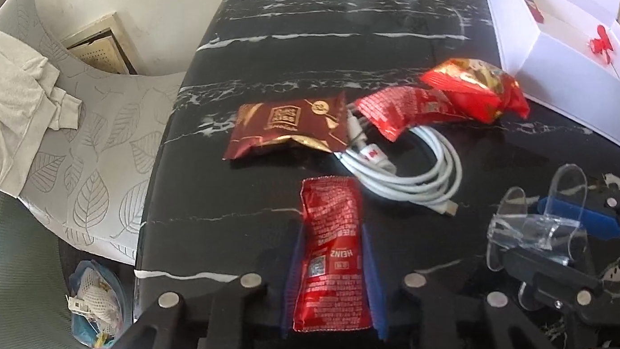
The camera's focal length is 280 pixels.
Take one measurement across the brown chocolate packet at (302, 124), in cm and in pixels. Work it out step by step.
Real size ≈ 6.8 cm
Edges: (232, 130), (346, 121)
Size in the image = √((346 − 232)² + (130 − 121)²) = 114 px
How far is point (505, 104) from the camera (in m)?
0.149
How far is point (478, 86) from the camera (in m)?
0.135
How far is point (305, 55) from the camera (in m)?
0.199
